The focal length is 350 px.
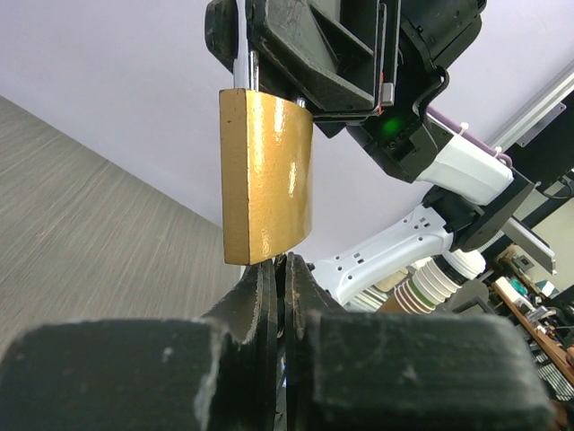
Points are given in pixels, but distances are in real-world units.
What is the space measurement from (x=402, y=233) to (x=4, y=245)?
18.97 inches

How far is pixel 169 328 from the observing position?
0.034 meters

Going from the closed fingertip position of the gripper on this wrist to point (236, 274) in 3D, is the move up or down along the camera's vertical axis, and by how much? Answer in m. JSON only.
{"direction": "down", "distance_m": 0.086}

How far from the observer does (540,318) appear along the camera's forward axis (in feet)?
8.562

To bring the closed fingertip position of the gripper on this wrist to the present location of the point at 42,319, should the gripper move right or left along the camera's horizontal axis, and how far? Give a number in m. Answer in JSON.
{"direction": "left", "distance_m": 0.252}

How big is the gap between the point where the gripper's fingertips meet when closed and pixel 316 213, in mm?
642

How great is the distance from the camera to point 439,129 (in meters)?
0.288

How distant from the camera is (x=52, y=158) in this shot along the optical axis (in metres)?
0.544

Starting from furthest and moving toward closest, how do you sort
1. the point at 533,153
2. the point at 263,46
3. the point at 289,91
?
the point at 533,153 → the point at 289,91 → the point at 263,46

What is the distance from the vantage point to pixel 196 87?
627 millimetres

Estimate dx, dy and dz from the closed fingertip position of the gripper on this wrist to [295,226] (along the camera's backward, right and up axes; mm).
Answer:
(26, 6, 15)

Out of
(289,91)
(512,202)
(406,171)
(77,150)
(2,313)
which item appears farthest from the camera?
(77,150)

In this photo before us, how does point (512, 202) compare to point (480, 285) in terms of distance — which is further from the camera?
point (480, 285)

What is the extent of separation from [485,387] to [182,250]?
1.951 ft

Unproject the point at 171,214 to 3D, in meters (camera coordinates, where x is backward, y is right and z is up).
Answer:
(-0.649, -0.214, 0.006)

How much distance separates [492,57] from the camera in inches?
25.01

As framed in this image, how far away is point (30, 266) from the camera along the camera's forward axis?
395 millimetres

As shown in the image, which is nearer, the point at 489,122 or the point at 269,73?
the point at 269,73

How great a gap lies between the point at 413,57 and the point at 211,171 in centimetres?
52.5

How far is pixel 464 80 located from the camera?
0.652 metres

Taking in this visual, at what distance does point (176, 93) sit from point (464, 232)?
0.523 m

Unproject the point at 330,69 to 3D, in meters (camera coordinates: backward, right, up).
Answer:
(-0.142, 0.017, 0.060)

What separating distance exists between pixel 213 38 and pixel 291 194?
5.2 cm

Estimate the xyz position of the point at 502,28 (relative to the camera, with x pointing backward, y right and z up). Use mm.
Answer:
(-610, 377, 331)

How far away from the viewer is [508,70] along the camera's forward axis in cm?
65.0

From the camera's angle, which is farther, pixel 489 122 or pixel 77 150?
pixel 489 122

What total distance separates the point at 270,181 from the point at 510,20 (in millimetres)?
716
